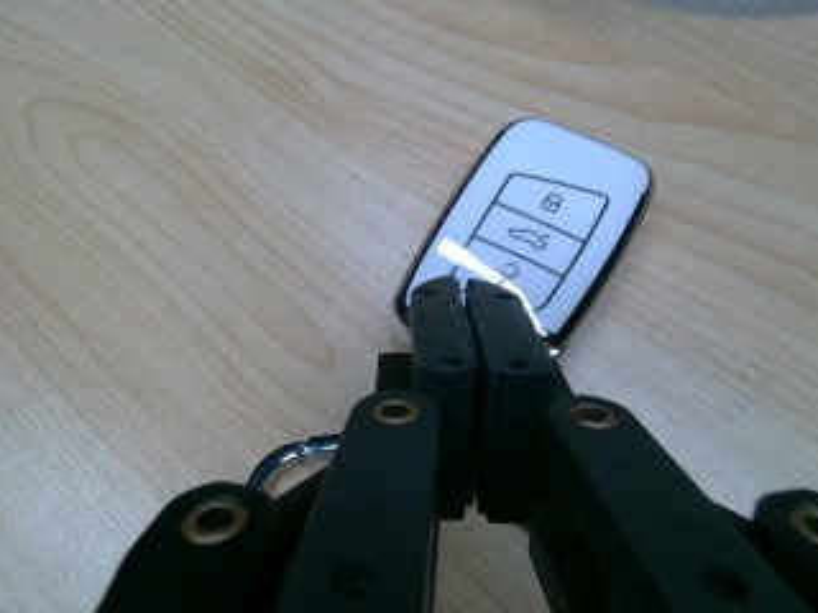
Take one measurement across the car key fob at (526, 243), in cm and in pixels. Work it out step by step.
Actual size: about 4.0 cm
Endpoints: (452, 202), (602, 285)
Size in pixels = sqrt((602 - 452)^2 + (285 - 202)^2) = 171 px
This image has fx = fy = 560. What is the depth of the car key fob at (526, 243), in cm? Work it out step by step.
Depth = focal length * actual size / size in pixels = 560 * 4.0 / 171 = 13.1 cm
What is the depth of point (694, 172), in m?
0.15
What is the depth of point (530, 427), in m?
0.08
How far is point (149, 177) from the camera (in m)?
0.15
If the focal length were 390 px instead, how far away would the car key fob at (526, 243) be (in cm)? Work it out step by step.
Depth = focal length * actual size / size in pixels = 390 * 4.0 / 171 = 9.1 cm
